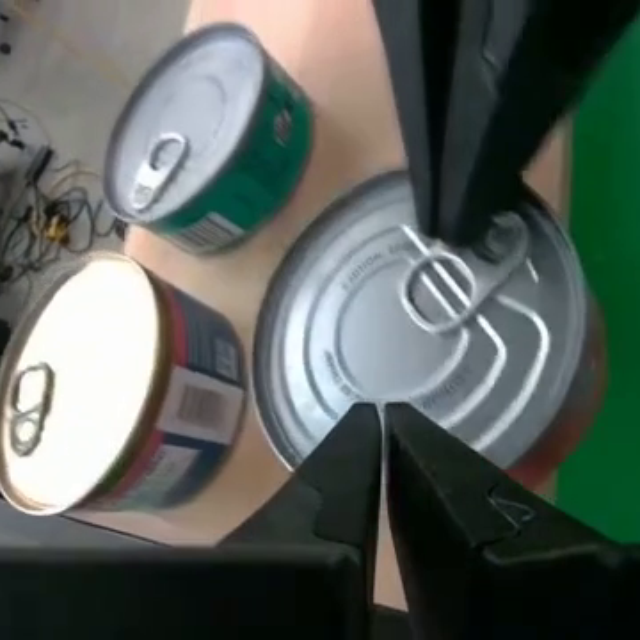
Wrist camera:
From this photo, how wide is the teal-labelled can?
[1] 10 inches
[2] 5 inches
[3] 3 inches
[3]
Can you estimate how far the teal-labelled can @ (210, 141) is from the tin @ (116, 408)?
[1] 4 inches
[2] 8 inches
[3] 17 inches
[1]
